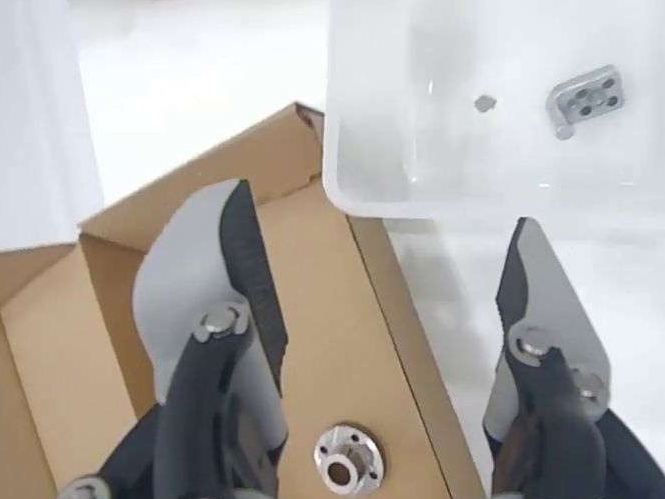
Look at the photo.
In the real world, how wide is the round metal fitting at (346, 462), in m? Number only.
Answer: 0.049
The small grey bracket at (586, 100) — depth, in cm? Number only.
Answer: 28.0
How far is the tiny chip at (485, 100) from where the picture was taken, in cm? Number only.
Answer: 30.3
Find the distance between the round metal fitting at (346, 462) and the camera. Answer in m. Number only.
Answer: 0.333
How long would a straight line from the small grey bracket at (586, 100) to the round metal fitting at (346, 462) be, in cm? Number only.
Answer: 28.4
